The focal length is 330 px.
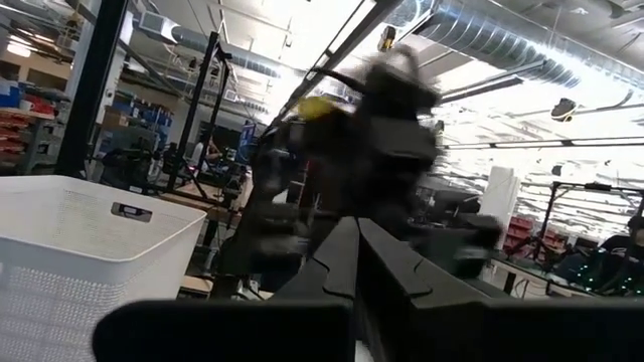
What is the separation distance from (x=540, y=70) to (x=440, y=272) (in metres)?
3.709

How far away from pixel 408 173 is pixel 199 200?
204.2cm

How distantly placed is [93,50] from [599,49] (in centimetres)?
391.9

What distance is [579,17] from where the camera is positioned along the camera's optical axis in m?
2.690

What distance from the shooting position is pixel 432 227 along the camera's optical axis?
0.229 m

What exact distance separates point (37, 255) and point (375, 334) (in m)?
0.388

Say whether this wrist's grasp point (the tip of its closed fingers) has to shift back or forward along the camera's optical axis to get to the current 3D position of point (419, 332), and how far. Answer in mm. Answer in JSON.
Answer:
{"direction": "back", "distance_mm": 54}

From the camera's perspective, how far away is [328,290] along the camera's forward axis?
0.061 m

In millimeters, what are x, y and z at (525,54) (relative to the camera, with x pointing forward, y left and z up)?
(2824, -1791, 1084)

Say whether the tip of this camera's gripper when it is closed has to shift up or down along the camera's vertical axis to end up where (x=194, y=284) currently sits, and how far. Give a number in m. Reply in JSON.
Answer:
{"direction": "down", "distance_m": 0.255}

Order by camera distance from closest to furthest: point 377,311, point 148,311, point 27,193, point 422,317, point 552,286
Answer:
point 148,311 → point 422,317 → point 377,311 → point 27,193 → point 552,286

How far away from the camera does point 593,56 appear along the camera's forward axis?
2.889 meters

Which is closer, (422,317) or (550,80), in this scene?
(422,317)

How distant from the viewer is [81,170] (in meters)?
0.681

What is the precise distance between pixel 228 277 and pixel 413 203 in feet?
1.946

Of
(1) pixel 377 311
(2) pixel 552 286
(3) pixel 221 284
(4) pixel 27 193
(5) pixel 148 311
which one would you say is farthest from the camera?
(2) pixel 552 286

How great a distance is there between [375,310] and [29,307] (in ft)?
1.343

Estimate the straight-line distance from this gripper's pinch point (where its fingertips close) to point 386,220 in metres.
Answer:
0.124

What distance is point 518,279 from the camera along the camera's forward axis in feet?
11.330

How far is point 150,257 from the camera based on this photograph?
1.328 ft

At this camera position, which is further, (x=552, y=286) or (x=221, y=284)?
(x=552, y=286)

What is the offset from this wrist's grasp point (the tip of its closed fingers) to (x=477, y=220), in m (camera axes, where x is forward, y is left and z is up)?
(0.128, -0.104, -0.012)

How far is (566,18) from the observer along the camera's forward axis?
107.55 inches

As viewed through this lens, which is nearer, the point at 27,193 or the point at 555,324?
the point at 555,324

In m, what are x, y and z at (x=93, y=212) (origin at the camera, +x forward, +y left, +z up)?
(0.649, 0.457, -0.068)

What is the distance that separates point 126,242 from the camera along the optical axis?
663 millimetres

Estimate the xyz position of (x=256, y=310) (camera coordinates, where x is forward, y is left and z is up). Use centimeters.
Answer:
(3.4, 0.7, -1.4)
